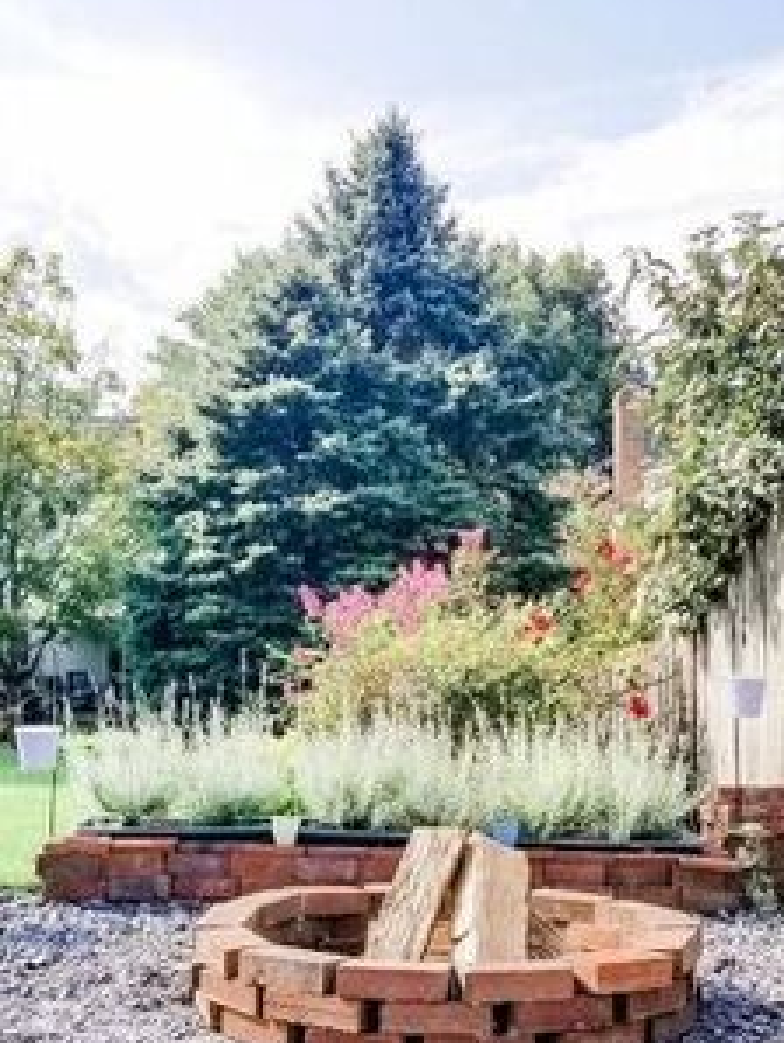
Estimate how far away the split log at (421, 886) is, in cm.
403.3
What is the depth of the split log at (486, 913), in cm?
390.8
